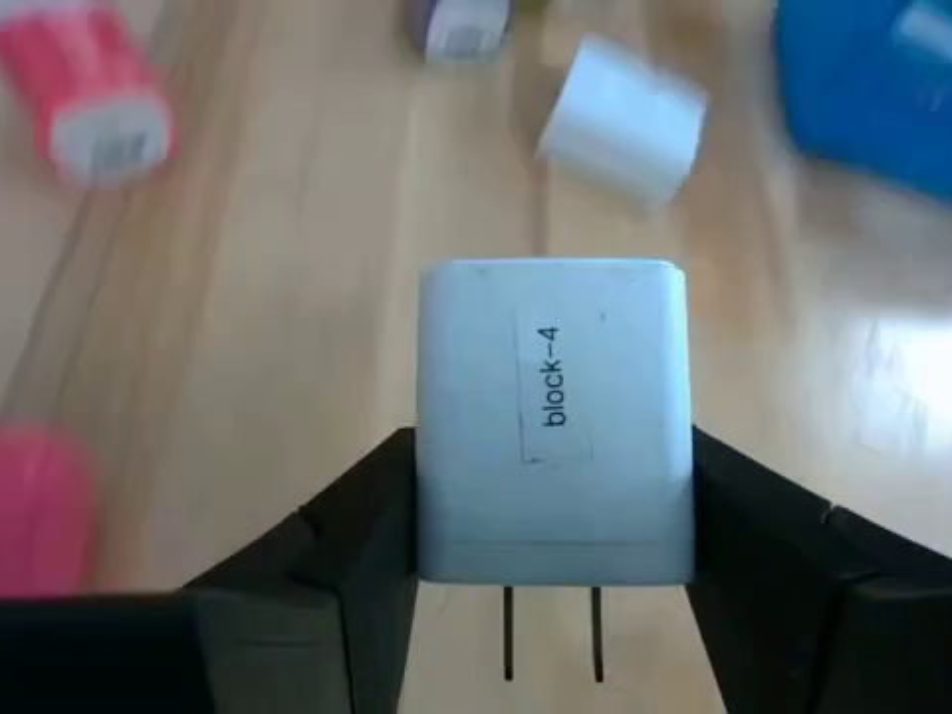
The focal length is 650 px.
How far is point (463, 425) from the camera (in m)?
0.088
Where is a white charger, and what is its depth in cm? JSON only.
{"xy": [554, 437], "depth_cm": 8.7}
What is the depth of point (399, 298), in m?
0.172
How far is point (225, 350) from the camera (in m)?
0.152
